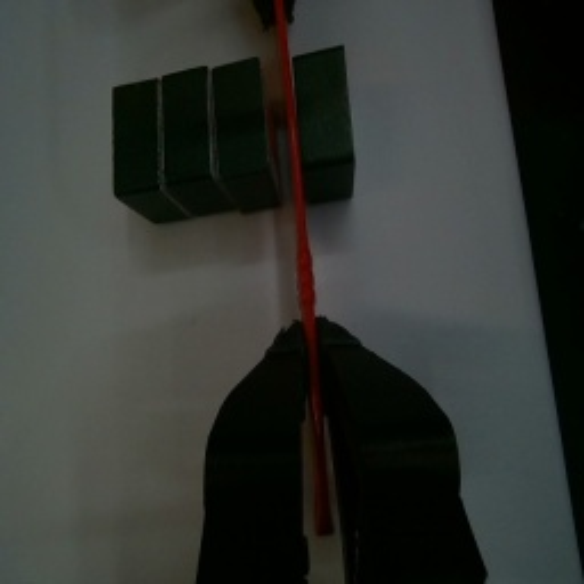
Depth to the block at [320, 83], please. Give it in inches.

5in

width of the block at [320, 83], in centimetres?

2cm

